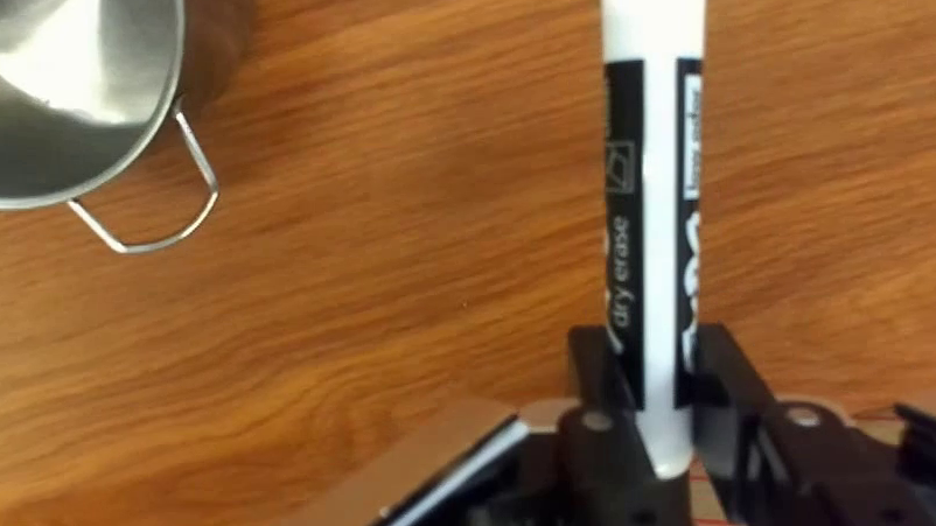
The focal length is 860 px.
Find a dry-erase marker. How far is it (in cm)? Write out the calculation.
Pixel: (656, 209)
Endpoints: (608, 223), (699, 223)
Size in the image = 699 − 608 = 91 px
Real size ≈ 1.6 cm
Depth = focal length × real size / size in the image = 860 × 1.6 / 91 = 15.1 cm
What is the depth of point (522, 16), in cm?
24.3
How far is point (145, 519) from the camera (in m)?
0.314
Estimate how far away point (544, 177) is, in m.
0.262
